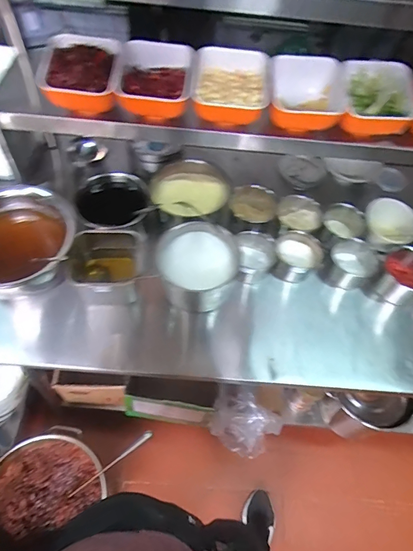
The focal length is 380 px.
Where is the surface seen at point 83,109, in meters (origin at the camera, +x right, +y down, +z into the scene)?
(-0.270, -0.364, 0.824)

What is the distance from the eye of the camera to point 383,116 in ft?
2.725

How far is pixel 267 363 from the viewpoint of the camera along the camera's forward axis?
2.992ft

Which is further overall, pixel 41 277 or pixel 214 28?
pixel 214 28

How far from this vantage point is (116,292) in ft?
3.045

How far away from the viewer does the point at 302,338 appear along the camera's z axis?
931 mm

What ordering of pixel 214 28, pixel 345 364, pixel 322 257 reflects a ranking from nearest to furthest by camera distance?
1. pixel 345 364
2. pixel 322 257
3. pixel 214 28

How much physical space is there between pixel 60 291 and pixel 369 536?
141.0 centimetres

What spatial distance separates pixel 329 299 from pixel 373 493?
94.6cm

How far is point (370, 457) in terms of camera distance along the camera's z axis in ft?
5.015

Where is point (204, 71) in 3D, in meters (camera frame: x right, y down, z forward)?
(-0.004, -0.448, 0.827)

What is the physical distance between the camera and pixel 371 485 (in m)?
1.481

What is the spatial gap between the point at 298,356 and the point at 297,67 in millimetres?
673

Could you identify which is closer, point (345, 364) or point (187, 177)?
point (345, 364)

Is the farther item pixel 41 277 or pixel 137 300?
pixel 137 300

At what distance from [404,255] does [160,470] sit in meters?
1.156

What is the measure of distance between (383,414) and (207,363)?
653 mm

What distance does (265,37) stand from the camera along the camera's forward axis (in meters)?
2.492

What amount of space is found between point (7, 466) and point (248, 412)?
760mm

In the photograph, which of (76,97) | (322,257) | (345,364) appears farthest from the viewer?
(322,257)

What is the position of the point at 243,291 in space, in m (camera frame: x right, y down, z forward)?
(0.100, 0.043, 1.011)

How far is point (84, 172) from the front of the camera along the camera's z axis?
1164 mm

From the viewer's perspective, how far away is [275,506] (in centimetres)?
139.1
